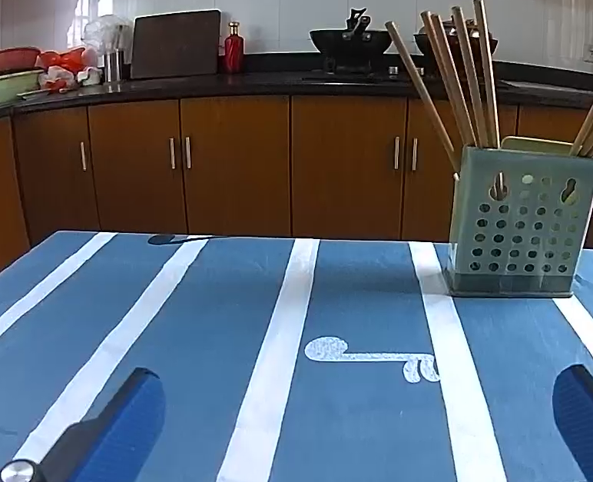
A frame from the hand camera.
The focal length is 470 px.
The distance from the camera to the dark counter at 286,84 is 58 inches.
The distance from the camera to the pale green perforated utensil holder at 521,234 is 16 inches.
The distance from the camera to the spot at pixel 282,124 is 60 inches.
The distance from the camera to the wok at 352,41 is 61 inches.
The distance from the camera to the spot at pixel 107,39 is 77 inches.
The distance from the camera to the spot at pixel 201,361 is 14 inches.
